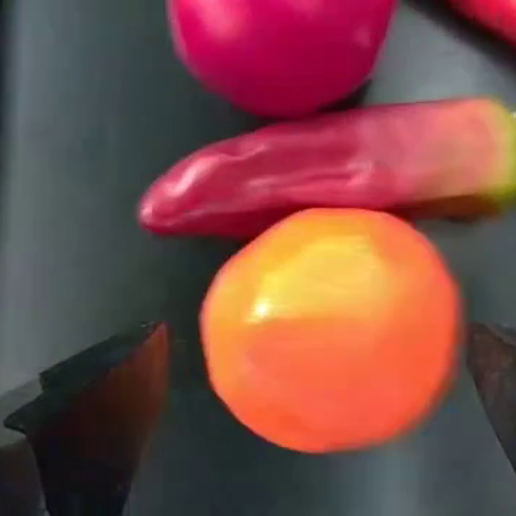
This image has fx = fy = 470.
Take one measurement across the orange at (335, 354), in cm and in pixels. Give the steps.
Actual size ≈ 6.4 cm
Edges: (317, 208), (347, 448)
Size in the image = √((347 − 317)² + (448 − 208)²) = 242 px
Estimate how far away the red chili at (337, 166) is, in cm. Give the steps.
Actual size ≈ 11.7 cm
Edges: (140, 199), (510, 138)
Size in the image = √((510 − 140)² + (199 − 138)²) = 375 px
Distance = focal length × actual size ÷ size in the image = 470 × 11.7 ÷ 375 = 14.7 cm
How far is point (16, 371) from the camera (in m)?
0.199
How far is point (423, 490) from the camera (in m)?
0.175
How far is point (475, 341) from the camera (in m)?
0.105
